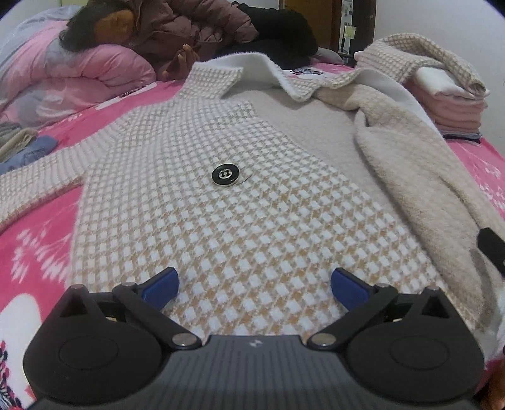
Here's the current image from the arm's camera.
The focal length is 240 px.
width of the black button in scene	0.028 metres
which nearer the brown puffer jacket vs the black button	the black button
